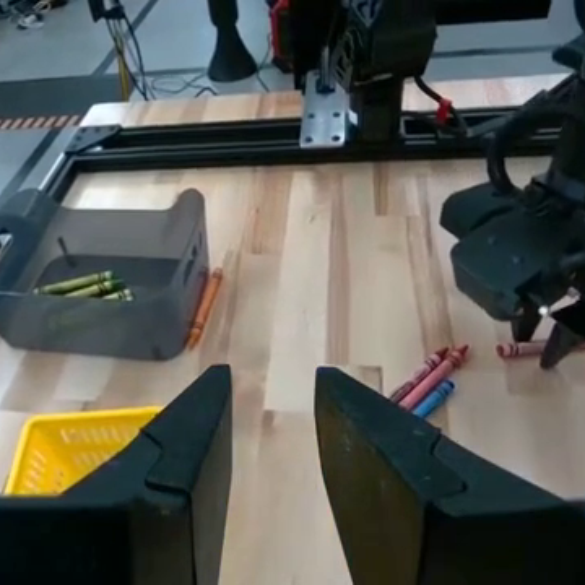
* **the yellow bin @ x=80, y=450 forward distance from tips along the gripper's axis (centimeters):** 20.9
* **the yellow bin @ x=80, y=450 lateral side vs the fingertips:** left
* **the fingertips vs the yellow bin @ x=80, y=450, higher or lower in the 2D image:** higher
